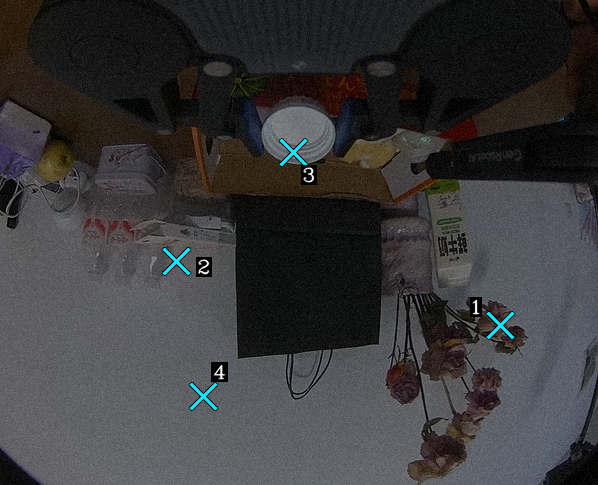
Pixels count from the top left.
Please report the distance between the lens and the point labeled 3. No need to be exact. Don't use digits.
One hundred forty-two millimetres.

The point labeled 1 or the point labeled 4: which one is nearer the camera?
The point labeled 1.

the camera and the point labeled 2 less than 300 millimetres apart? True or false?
False.

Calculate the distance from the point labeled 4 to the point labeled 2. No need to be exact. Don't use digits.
Two hundred eighty millimetres.

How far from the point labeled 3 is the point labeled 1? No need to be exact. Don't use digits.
Four hundred ninety-four millimetres.

